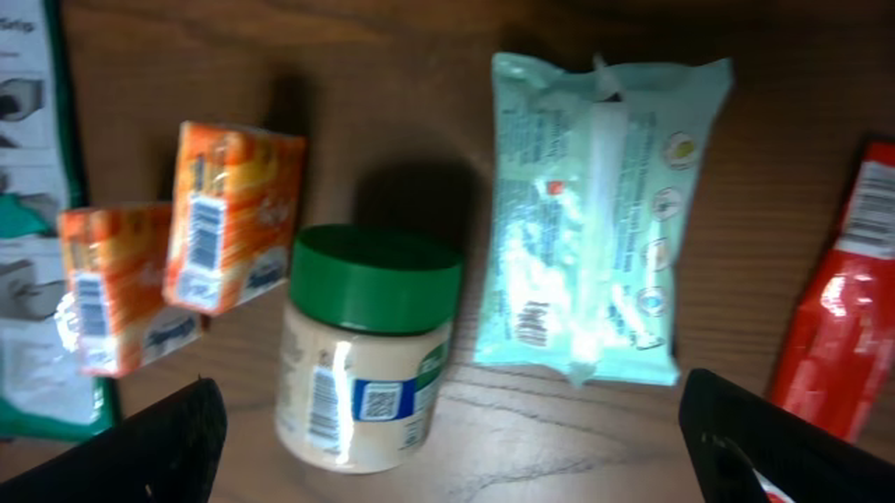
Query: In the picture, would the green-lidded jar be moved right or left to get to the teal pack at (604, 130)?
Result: right
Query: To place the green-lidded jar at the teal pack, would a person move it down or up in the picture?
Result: up
